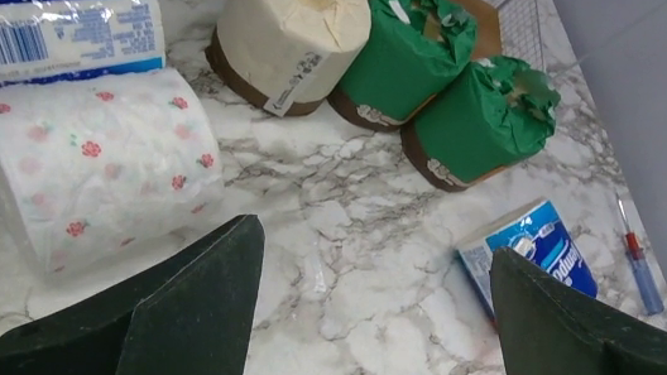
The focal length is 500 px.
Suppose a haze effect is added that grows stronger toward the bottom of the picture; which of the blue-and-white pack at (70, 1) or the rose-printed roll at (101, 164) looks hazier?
the rose-printed roll

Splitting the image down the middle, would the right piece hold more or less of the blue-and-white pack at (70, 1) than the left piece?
less

